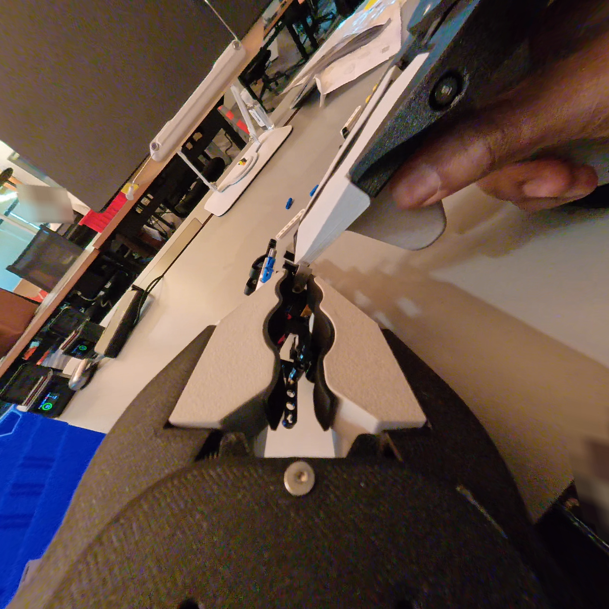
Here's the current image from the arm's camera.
**Find the distance between point (572, 165) and the camera. Give it in inches. A rough figure will do.**
4 inches.

**Is point (275, 69) set back farther from the camera than point (463, 152)? True or false?**
True

**Which has more distance from the camera: point (275, 22) or point (21, 262)?**
I'd go with point (275, 22).

**Can you tell how far point (327, 295) is from the camera in inches? A rough figure will do.**
That's 5 inches.

**Point (513, 560) and point (275, 69): distance in inches? A rough figure will do.**
roughly 233 inches

